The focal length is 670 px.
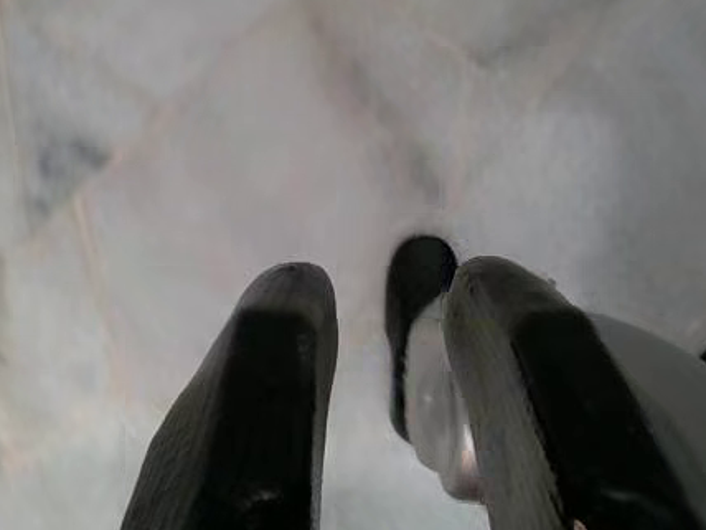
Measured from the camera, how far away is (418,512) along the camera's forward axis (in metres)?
0.641

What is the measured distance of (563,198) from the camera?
0.630 meters

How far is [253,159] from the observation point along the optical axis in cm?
65.2

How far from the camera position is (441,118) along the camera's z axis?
0.638 metres

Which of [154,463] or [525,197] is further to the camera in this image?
[525,197]

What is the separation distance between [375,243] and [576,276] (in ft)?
0.626

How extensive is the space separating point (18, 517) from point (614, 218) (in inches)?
25.76

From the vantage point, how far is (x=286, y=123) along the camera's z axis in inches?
25.56

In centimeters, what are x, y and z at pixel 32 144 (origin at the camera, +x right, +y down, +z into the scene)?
(-32.5, -12.2, 66.5)

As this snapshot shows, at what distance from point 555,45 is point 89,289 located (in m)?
0.511

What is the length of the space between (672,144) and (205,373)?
64.1cm

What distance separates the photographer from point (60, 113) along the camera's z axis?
663mm

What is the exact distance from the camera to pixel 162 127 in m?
0.657

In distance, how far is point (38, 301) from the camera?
2.187 ft

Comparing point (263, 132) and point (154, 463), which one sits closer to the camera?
point (154, 463)

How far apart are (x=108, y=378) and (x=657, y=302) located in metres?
0.533

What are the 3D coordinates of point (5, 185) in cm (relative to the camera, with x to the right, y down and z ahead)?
(-35.2, -8.0, 66.7)

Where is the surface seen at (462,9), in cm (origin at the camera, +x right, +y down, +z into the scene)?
(10.5, -24.6, 63.7)

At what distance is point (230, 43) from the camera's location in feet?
2.140

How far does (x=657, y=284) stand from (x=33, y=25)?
26.14 inches

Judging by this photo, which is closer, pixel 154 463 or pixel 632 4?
pixel 154 463
